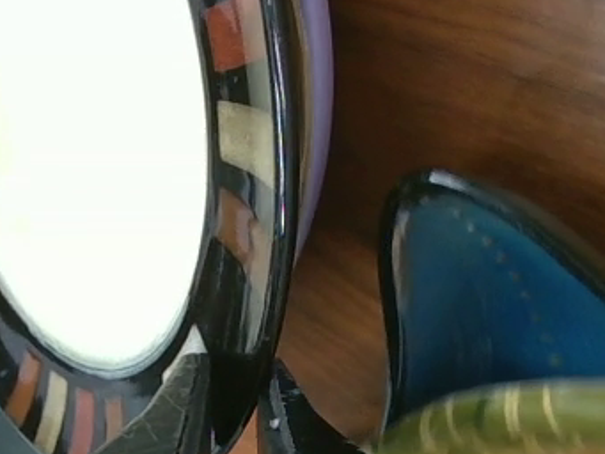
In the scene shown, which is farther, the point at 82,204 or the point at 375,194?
the point at 82,204

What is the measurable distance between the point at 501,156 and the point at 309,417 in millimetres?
78

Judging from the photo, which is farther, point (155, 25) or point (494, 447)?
point (155, 25)

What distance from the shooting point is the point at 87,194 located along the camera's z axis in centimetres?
19.9

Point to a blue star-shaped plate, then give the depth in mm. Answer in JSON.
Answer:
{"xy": [495, 293], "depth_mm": 129}

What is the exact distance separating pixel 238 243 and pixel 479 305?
47 mm

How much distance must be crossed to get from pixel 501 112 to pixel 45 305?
0.158 m

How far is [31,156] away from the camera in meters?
0.215

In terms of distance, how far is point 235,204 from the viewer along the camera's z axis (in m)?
0.137

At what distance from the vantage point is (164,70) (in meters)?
0.163

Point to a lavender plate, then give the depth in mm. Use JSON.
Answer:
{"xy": [304, 45], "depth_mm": 123}

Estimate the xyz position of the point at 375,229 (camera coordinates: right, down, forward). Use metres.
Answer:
(0.018, 0.001, 0.181)

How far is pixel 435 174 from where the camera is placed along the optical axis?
0.120m

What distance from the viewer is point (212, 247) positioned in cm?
15.0

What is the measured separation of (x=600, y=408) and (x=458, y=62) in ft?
0.260

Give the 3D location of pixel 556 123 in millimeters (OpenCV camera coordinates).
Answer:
(50, -20, 146)

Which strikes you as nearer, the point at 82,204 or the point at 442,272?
the point at 442,272

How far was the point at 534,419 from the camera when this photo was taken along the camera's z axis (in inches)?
4.52

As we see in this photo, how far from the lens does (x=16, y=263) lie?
235 millimetres
